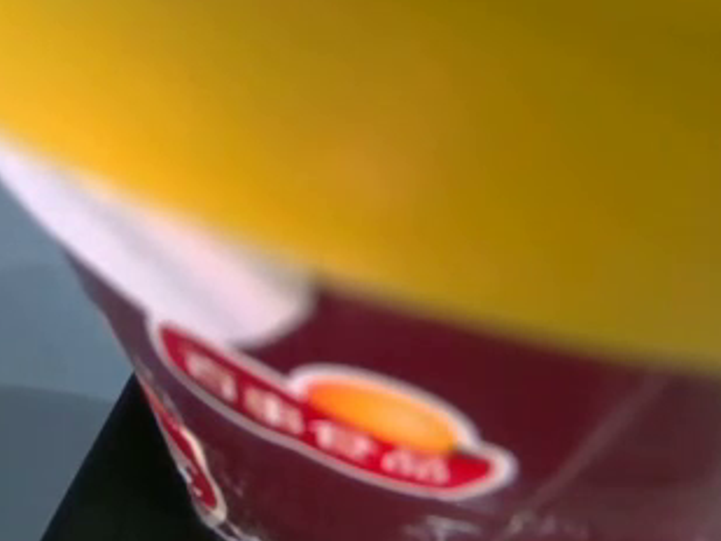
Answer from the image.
Operator: Camera distance of the point at [33, 439]?
A: 262 mm B: 1171 mm C: 554 mm
Robot: A
Operator: How far back from the lens is the point at [59, 374]?
A: 278 mm B: 529 mm
Robot: A
Operator: Report the depth value at the point at [73, 430].
A: 267 mm B: 426 mm
Robot: A
Operator: What's the z-distance of the point at [66, 348] from the camera?
A: 286 mm B: 562 mm
Robot: A
Operator: Could you estimate how far the point at [1, 278] is from the camera?
A: 136 mm B: 646 mm C: 296 mm
Robot: C
